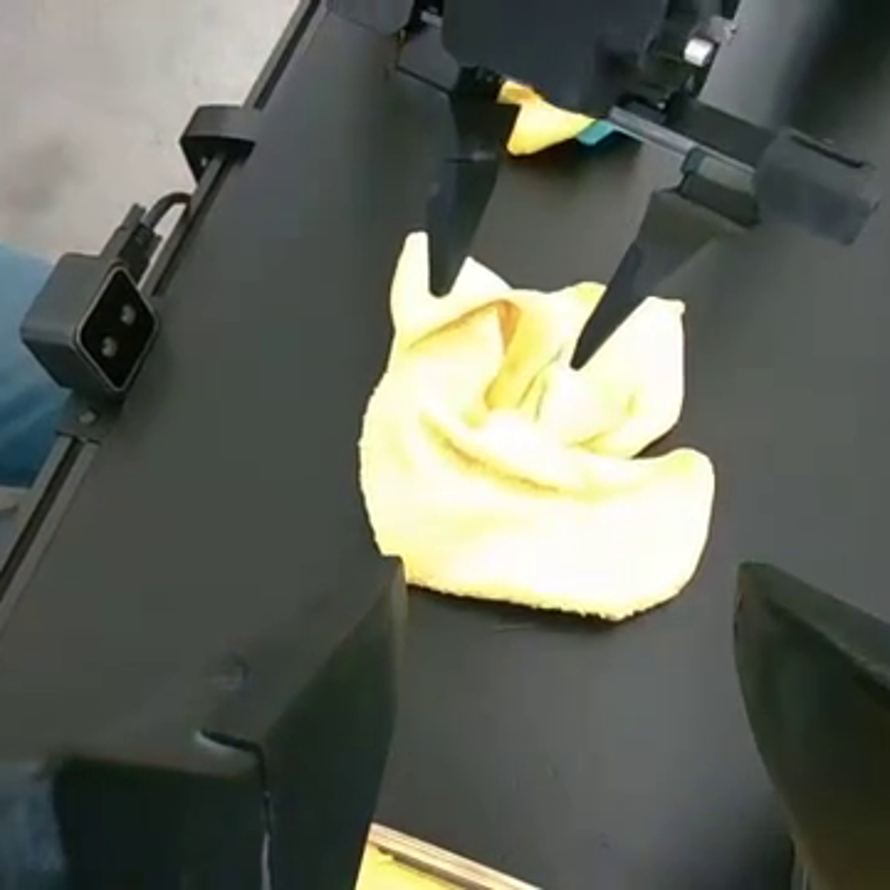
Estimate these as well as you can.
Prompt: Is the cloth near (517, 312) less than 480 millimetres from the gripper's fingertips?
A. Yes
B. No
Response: A. Yes

